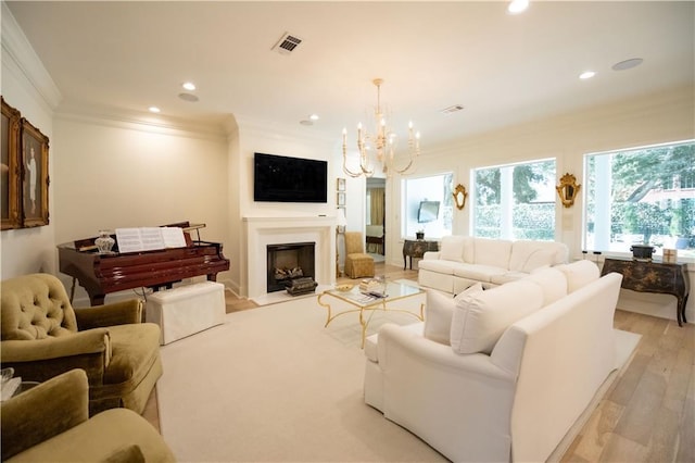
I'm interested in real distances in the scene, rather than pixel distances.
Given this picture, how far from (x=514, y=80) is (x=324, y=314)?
3550mm

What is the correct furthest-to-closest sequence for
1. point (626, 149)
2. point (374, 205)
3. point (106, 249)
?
point (374, 205) > point (626, 149) > point (106, 249)

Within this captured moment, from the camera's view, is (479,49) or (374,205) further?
(374,205)

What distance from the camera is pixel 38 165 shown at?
3.19 metres

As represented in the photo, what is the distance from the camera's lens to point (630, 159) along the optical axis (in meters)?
4.16

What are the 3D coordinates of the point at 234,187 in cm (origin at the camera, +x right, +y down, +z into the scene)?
(-184, -71, 482)

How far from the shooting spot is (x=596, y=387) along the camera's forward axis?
2201 millimetres

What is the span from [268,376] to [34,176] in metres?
3.16

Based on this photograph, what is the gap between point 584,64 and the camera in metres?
2.96

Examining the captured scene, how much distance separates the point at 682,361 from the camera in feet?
8.82

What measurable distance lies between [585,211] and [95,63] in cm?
637

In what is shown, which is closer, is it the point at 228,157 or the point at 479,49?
the point at 479,49

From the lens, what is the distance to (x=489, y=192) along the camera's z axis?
574 centimetres

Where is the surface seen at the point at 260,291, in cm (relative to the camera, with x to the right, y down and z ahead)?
(-139, 96, 472)

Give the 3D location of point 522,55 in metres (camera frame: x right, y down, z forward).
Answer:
(1.63, -1.63, 2.77)

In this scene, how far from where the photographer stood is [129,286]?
2887mm

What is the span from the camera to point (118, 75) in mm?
3148

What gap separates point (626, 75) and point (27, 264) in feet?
21.6

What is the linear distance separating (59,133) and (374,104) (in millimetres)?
4162

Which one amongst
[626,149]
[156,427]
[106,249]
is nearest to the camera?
[156,427]

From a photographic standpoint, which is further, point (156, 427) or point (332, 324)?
point (332, 324)

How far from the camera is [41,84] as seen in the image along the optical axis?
10.3 feet

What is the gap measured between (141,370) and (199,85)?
2970 millimetres
